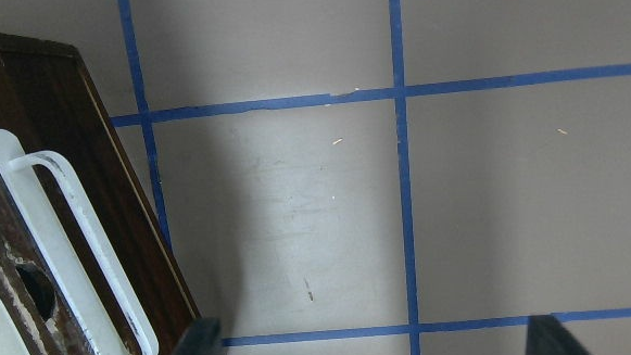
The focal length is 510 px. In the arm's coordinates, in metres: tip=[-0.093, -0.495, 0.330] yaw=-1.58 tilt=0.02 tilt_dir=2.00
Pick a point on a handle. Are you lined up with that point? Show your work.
Handle: at (73, 249)
Spot straight below the gripper: (362, 170)
Offset right in the picture ~ -0.202 m
Offset up in the picture ~ -0.031 m
Picture right, in the arm's axes = (cos(yaw), sin(yaw)) = (cos(-1.58), sin(-1.58)) = (-0.009, -1.000)
Picture up, in the arm's axes = (-sin(yaw), cos(yaw)) = (1.000, -0.009)
Move = offset right * picture right + offset up * picture up = -0.202 * (-0.009, -1.000) + (-0.031) * (1.000, -0.009) = (-0.029, 0.202) m
Goal = tip + move = (-0.093, -0.495) + (-0.029, 0.202) = (-0.122, -0.293) m
Length of the move = sqrt((-0.029)**2 + 0.202**2) = 0.204 m
Lined up (within 0.02 m)? 0.204 >= 0.02, so no
